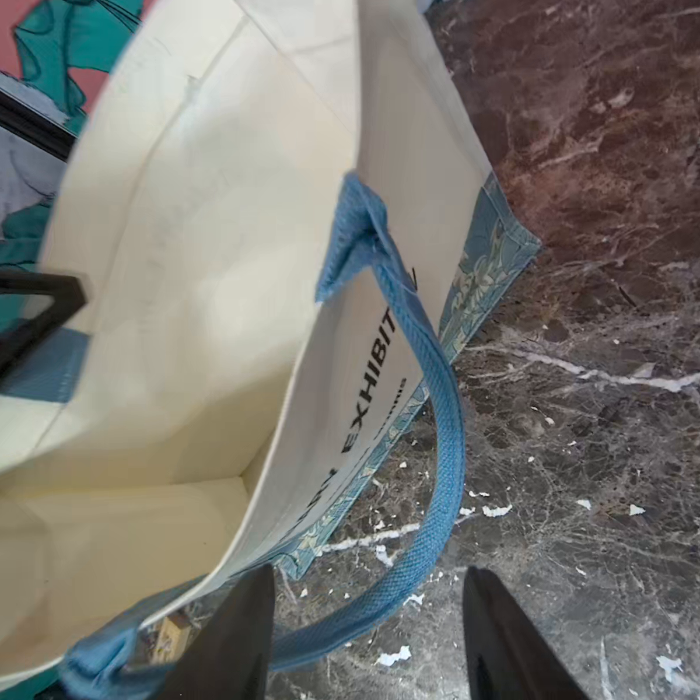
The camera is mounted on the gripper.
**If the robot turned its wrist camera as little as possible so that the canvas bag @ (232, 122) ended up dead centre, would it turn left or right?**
Left.

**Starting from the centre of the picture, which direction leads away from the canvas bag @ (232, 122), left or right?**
Right.

